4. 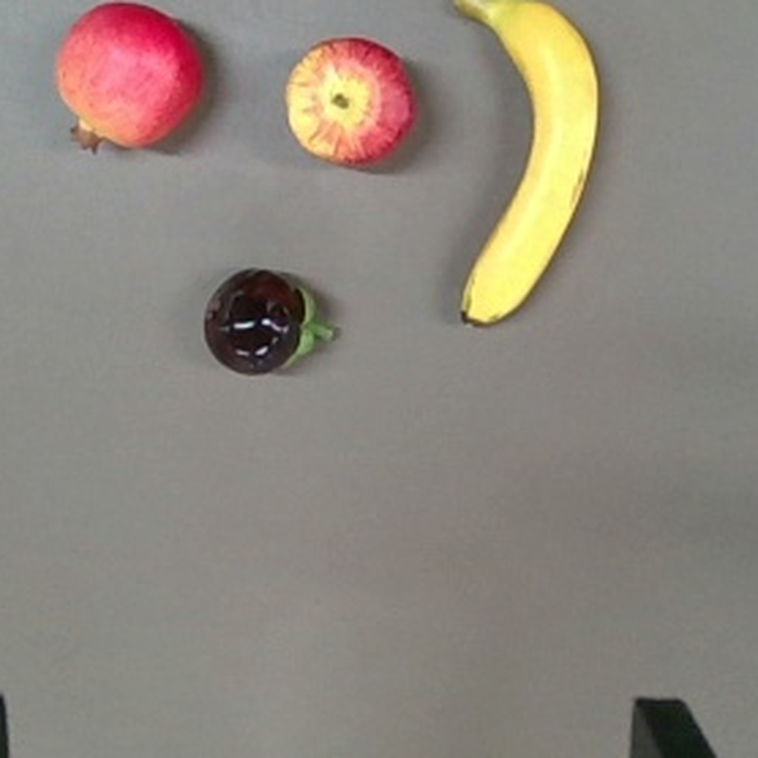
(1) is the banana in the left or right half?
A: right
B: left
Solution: A
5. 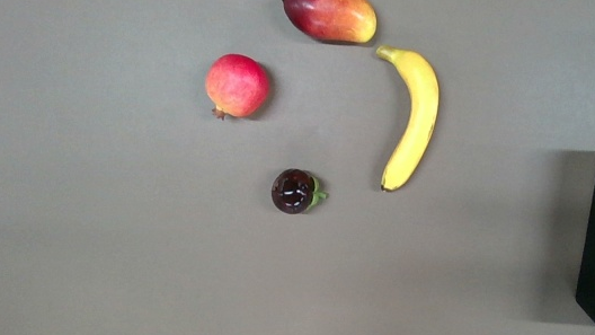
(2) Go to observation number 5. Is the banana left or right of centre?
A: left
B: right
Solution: B
